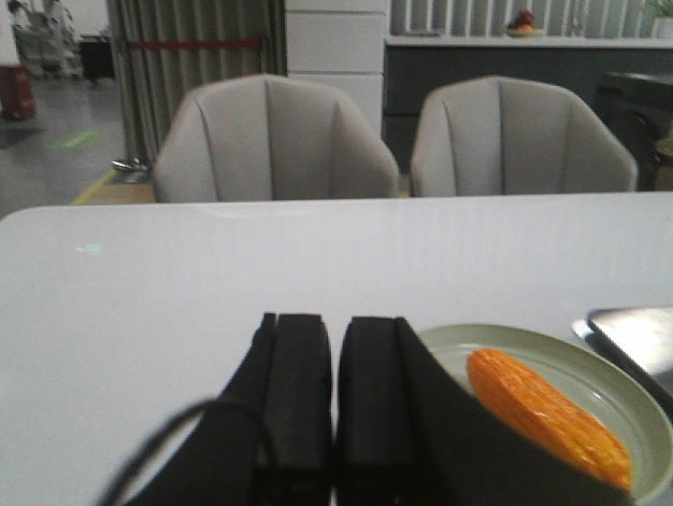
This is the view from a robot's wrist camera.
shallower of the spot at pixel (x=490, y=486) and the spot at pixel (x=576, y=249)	the spot at pixel (x=490, y=486)
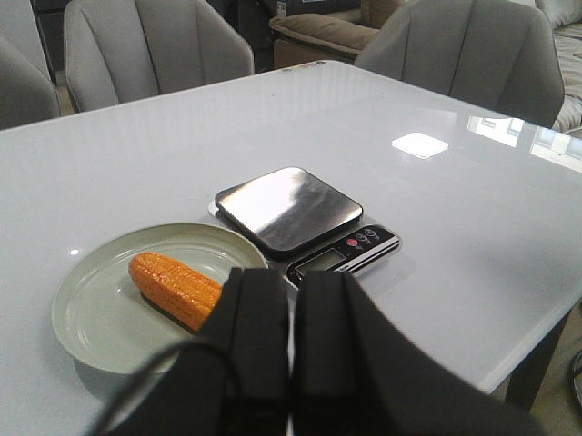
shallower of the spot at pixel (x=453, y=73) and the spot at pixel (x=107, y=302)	the spot at pixel (x=107, y=302)
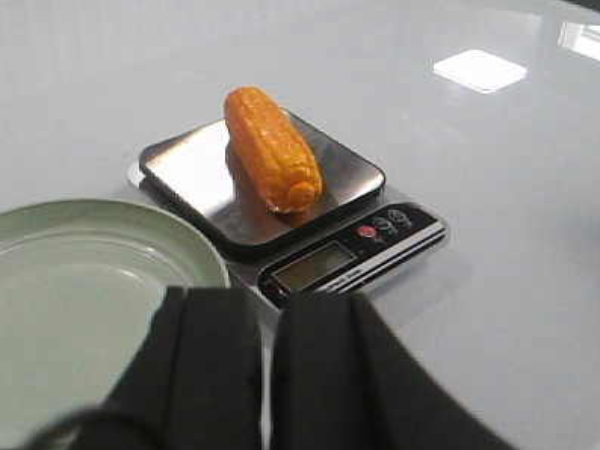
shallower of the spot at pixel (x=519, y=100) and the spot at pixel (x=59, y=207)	the spot at pixel (x=59, y=207)
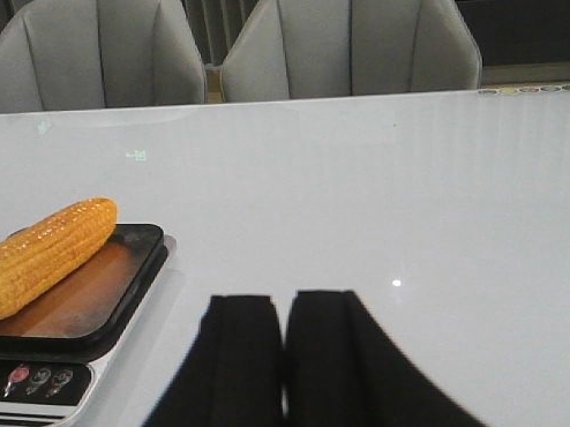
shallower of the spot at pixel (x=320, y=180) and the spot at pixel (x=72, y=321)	the spot at pixel (x=72, y=321)
